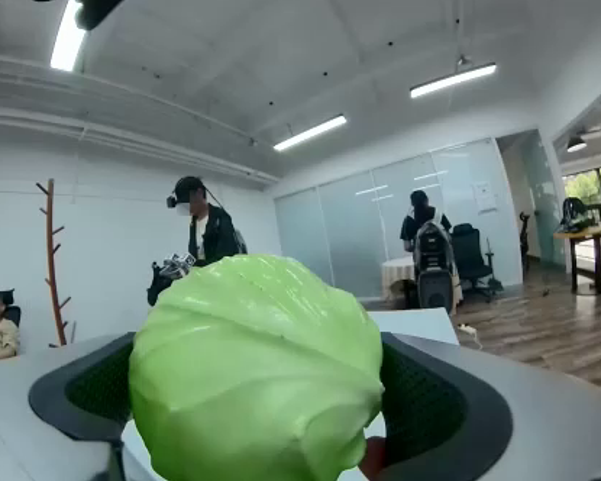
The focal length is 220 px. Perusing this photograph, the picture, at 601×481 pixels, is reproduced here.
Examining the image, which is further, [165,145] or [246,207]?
[246,207]

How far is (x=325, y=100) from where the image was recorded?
326.7 centimetres

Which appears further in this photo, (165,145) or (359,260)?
(359,260)

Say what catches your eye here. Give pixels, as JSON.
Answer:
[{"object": "cabbage", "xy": [257, 402]}]

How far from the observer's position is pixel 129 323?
6.353ft

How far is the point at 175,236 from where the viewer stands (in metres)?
2.626

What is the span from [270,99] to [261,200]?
1953mm

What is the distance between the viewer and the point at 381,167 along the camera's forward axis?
368.0 cm

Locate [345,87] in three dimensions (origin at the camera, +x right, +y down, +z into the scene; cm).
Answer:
(75.9, -231.0, 294.6)

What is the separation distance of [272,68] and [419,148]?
2.639 meters

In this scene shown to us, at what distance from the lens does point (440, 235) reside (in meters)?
1.878

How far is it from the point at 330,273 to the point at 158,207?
3097mm

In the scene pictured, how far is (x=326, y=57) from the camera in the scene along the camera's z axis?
8.294 feet

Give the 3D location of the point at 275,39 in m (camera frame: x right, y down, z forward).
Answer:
(-0.206, -2.459, 2.087)

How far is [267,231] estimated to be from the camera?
4340mm

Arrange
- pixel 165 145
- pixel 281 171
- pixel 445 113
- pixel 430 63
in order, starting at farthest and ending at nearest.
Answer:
pixel 281 171 → pixel 445 113 → pixel 430 63 → pixel 165 145

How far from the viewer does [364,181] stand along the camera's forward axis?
381.6 cm

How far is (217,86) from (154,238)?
233.5 cm
